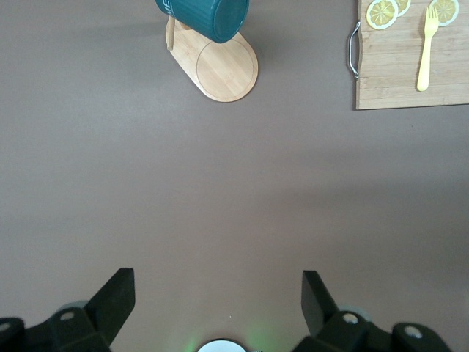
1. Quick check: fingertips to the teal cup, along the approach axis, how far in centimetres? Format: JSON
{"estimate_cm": 18.8}
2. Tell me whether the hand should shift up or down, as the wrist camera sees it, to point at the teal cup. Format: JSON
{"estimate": "up"}
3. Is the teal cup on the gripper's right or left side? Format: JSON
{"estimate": "left"}
